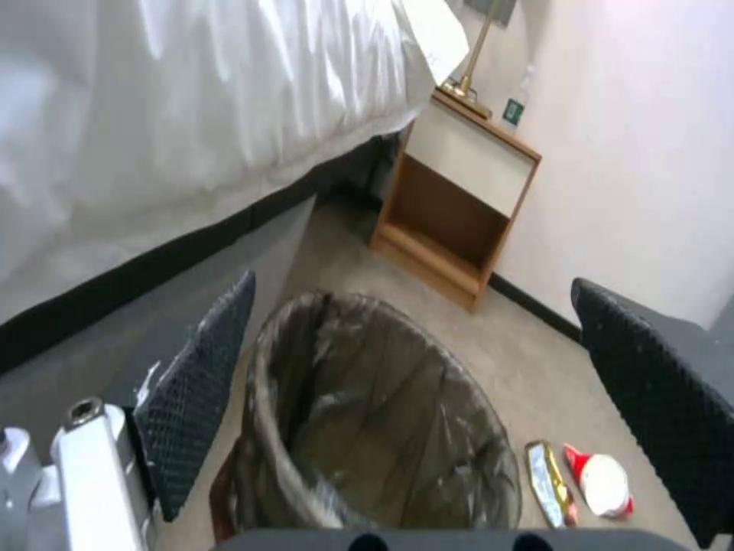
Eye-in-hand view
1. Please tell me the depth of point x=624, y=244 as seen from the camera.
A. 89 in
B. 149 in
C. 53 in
C
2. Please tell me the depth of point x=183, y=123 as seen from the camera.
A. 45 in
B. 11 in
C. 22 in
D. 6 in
B
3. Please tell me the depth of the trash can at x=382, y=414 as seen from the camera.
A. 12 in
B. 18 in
B
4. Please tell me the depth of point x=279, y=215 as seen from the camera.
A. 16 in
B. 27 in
B
